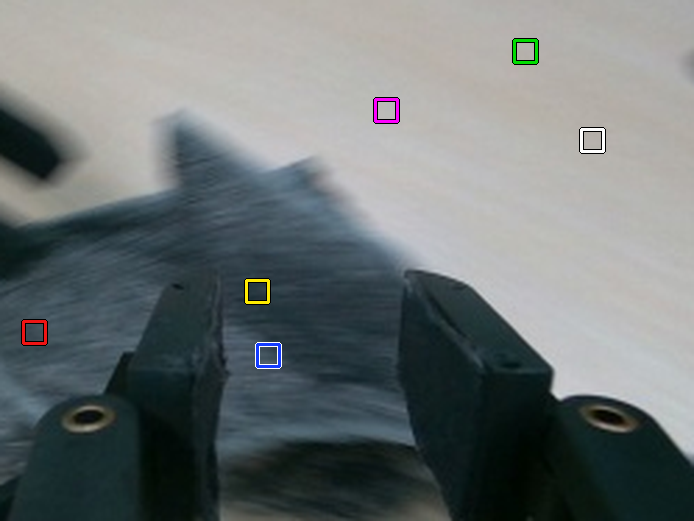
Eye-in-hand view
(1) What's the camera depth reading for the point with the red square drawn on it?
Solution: 8.5 in
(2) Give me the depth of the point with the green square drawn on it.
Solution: 13.6 in
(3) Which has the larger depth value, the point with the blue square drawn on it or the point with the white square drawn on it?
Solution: the point with the white square drawn on it
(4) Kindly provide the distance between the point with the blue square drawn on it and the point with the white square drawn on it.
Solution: 7.6 in
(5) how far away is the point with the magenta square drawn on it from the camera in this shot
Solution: 12.3 in
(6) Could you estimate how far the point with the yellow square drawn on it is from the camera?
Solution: 9.0 in
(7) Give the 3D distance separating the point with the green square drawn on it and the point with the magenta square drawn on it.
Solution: 3.6 in
